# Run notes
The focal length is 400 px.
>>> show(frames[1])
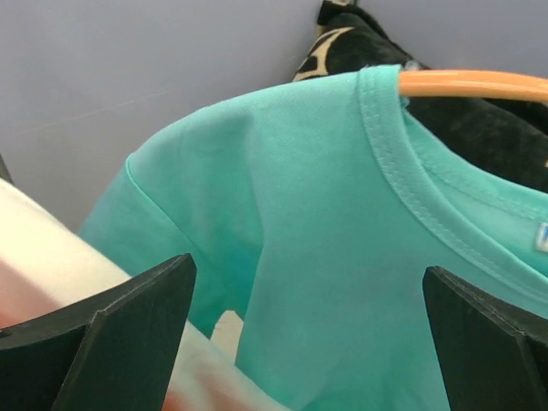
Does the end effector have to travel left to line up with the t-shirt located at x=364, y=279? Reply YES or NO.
NO
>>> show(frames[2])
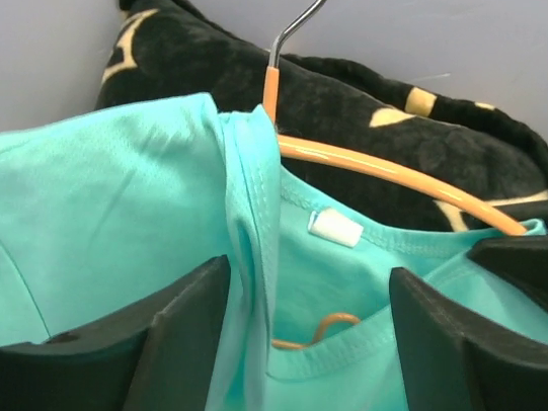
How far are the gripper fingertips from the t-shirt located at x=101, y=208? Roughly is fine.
77 mm
